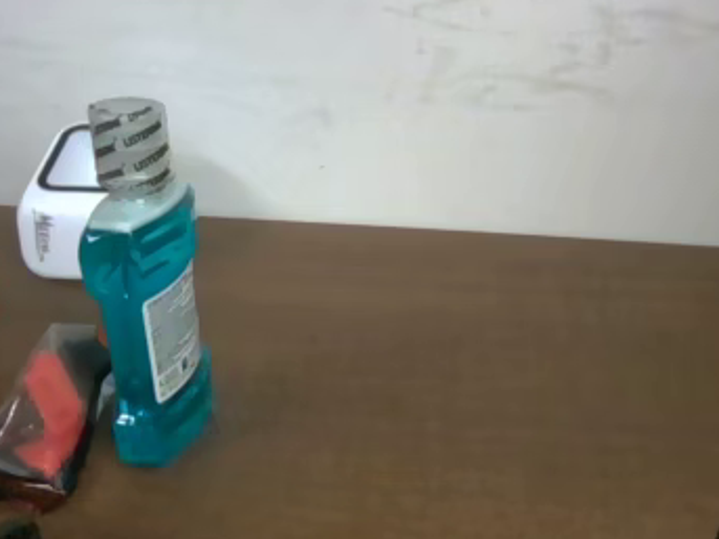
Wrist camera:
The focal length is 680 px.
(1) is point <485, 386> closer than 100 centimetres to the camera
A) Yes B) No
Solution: A
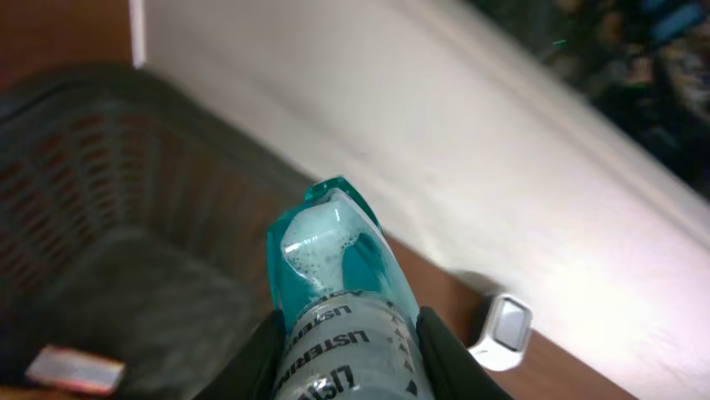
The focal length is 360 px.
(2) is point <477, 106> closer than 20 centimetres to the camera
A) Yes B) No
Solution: B
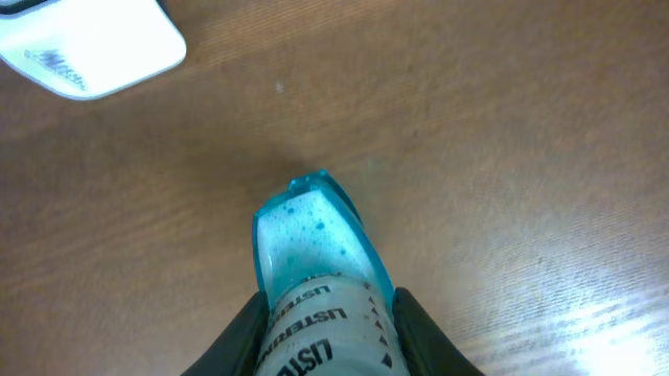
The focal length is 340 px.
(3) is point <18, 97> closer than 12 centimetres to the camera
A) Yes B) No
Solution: B
